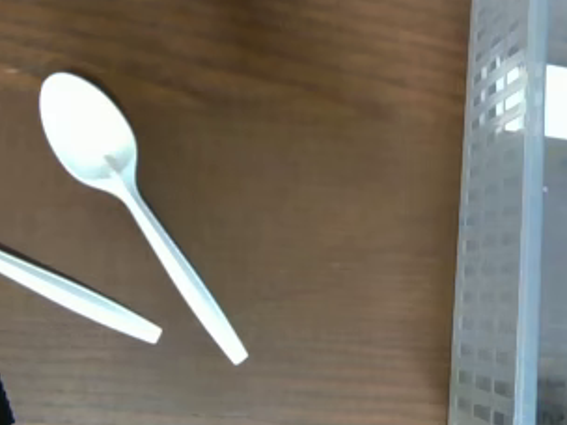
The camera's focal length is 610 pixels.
* **the point at (109,84) distance to camera:** 314 millimetres.
* **depth reading for the point at (308,40):** 339 millimetres.
* **the point at (226,178) camera distance:** 320 millimetres.
* **the point at (161,243) depth from viewpoint:** 305 millimetres.
* **the point at (308,384) camera range:** 314 millimetres.
* **distance from the point at (109,84) to the point at (308,384):** 187 millimetres.
* **camera-to-point at (332,274) distance:** 324 millimetres.
